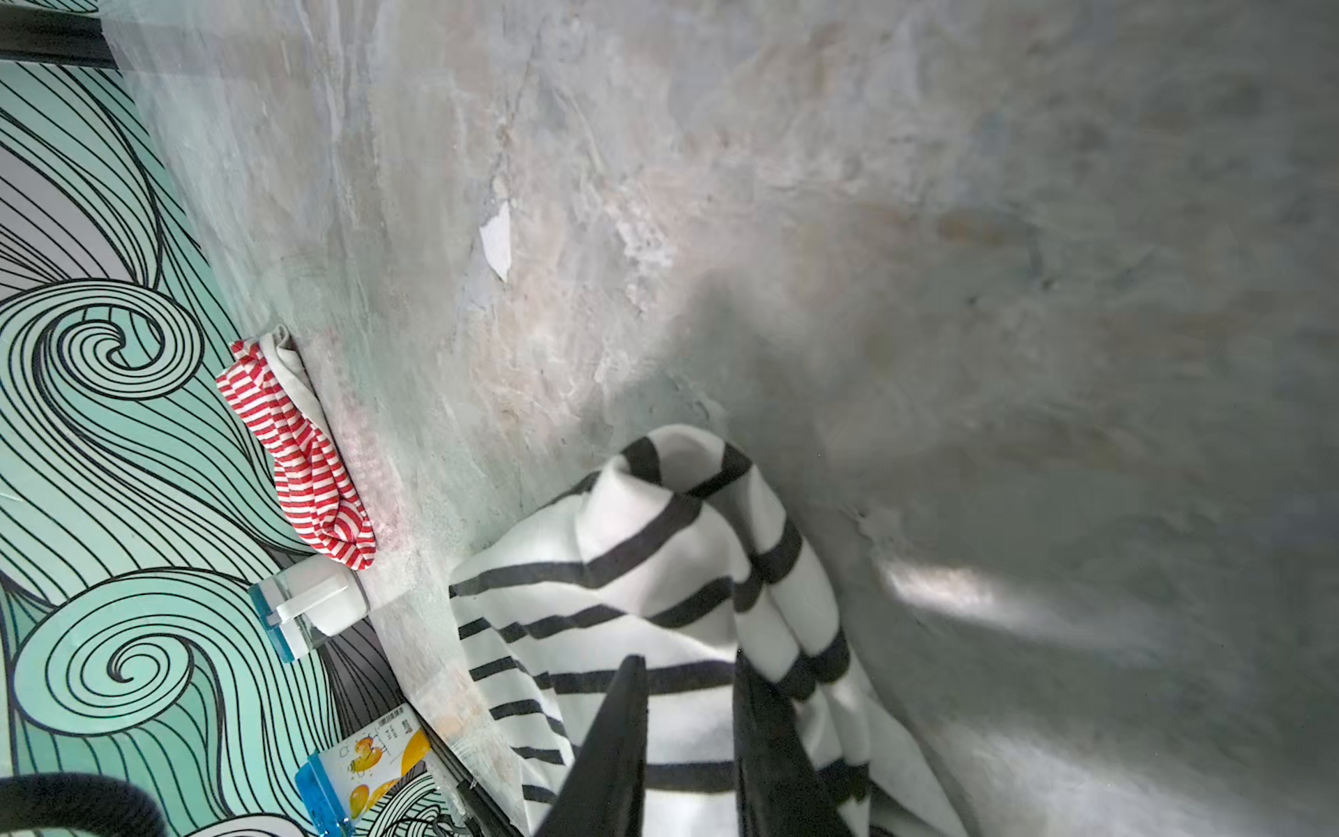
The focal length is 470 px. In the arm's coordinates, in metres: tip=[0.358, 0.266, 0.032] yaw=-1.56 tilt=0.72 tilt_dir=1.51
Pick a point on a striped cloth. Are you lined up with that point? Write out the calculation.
Striped cloth: at (262, 385)
Where the gripper would land if lowered straight down: (697, 664)
Gap right in the picture ~ -0.407 m
Gap up in the picture ~ -0.042 m (measured in the arm's xy plane; from this camera angle, the point appears above the landing spot)
Picture right, in the arm's axes = (cos(yaw), sin(yaw)) = (cos(-1.56), sin(-1.56)) = (0.011, -1.000)
Picture up, in the arm's axes = (-sin(yaw), cos(yaw)) = (1.000, 0.011)
Move = gap right * picture right + gap up * picture up = -0.407 * (0.011, -1.000) + (-0.042) * (1.000, 0.011) = (-0.046, 0.407) m
New position = tip + move = (0.358, 0.266) + (-0.046, 0.407) = (0.312, 0.673) m
Length of the move = sqrt((-0.046)**2 + 0.407**2) = 0.410 m
Lined up (within 0.02 m)? 0.410 >= 0.02, so no
